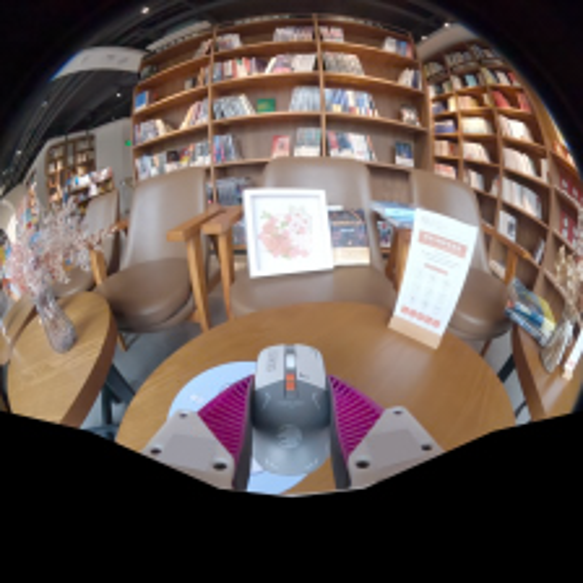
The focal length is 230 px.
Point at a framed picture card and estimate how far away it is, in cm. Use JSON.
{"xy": [287, 230], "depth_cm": 74.9}
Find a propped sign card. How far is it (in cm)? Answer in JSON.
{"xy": [441, 248], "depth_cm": 28.1}
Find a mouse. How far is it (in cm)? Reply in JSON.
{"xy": [290, 415], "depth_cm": 11.7}
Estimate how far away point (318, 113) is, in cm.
126.2
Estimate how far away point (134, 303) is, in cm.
62.0
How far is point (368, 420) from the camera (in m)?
0.094
